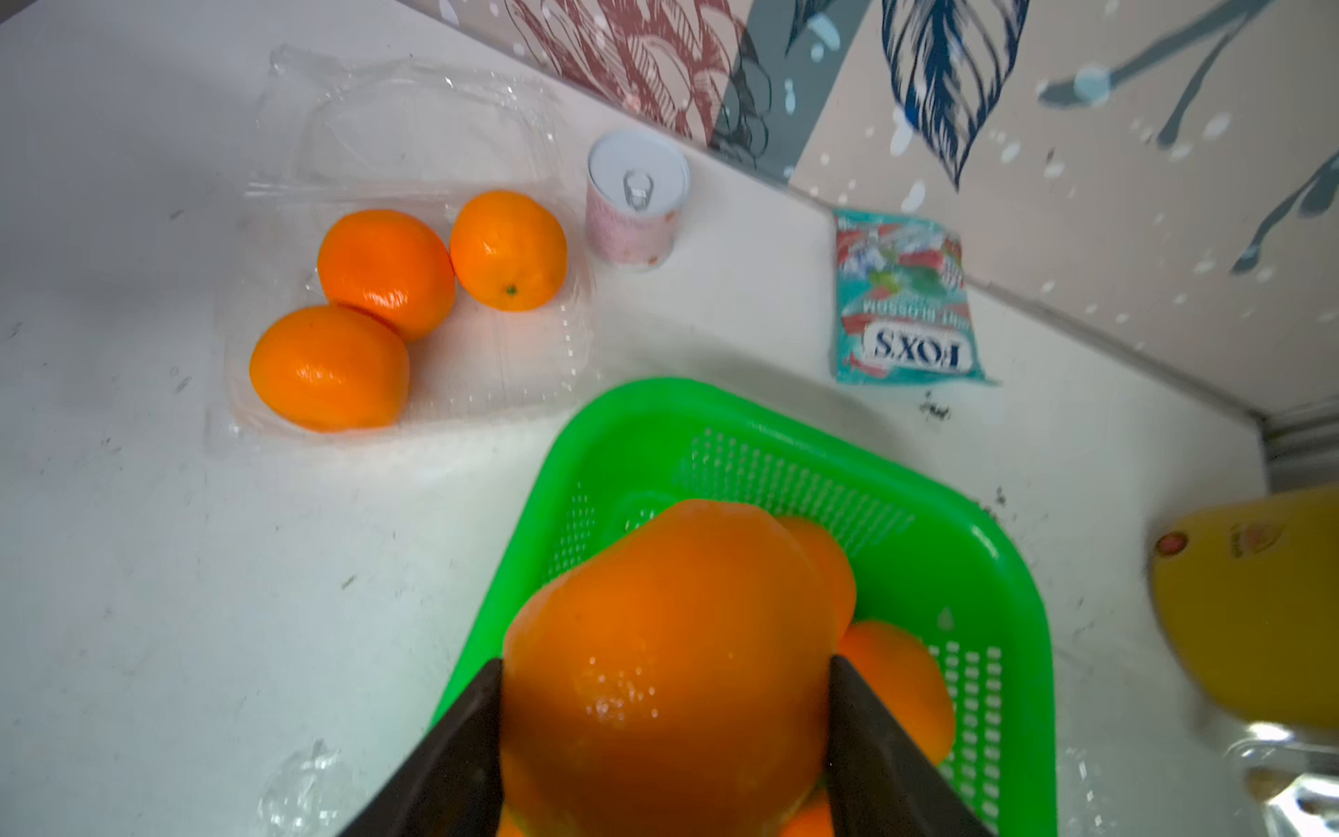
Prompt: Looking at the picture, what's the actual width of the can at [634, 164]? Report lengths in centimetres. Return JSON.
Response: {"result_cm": 6.9}

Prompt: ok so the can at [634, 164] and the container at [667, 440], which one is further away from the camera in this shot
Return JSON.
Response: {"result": "can"}

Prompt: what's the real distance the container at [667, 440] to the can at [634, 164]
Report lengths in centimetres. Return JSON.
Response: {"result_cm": 20.1}

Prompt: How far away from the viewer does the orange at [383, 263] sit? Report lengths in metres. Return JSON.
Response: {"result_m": 0.274}

